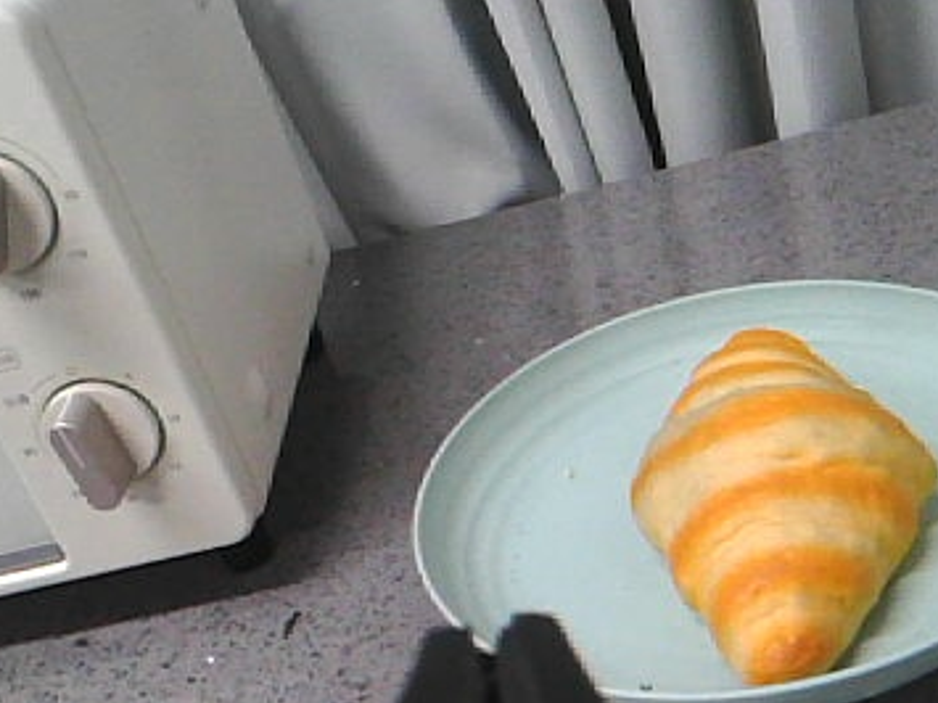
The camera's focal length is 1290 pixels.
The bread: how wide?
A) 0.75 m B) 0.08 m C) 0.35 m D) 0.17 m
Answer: B
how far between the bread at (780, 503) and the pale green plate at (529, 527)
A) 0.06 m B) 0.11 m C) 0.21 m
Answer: B
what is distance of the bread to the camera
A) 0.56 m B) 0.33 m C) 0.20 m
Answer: B
